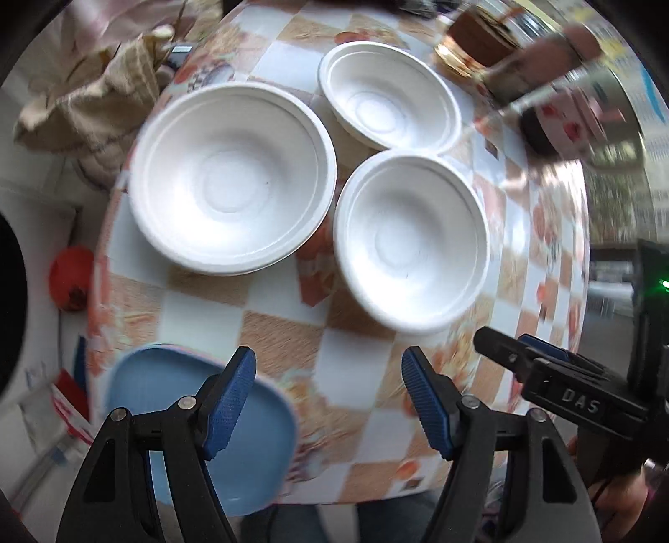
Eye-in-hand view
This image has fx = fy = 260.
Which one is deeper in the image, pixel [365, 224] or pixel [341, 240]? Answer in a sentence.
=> Pixel [365, 224] is more distant.
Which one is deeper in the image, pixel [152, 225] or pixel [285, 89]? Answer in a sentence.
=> Pixel [285, 89] is more distant.
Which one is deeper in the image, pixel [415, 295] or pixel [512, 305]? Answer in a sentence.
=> Pixel [512, 305] is more distant.
